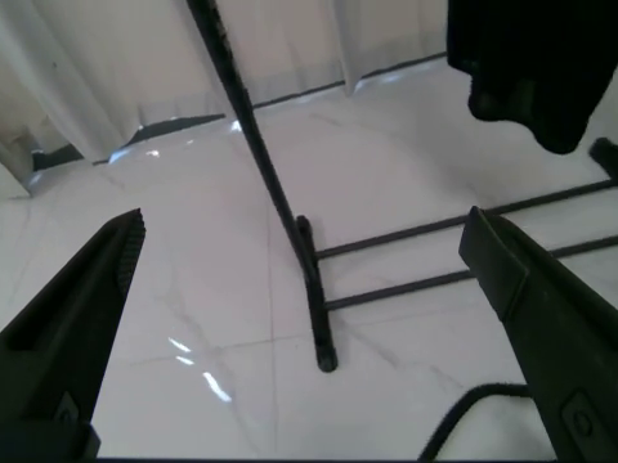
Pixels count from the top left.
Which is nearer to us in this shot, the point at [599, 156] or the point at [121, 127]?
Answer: The point at [599, 156].
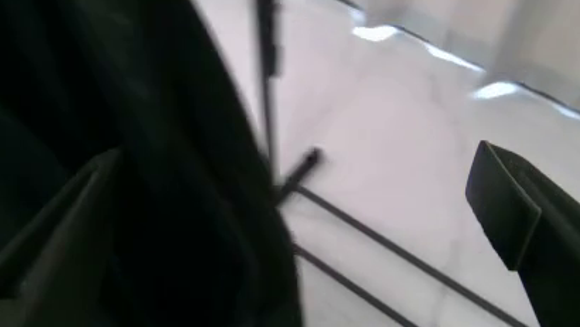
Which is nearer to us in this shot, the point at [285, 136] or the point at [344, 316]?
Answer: The point at [344, 316].
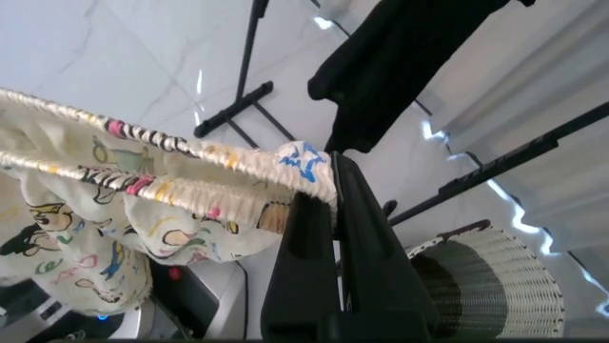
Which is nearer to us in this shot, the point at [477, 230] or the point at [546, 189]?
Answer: The point at [477, 230].
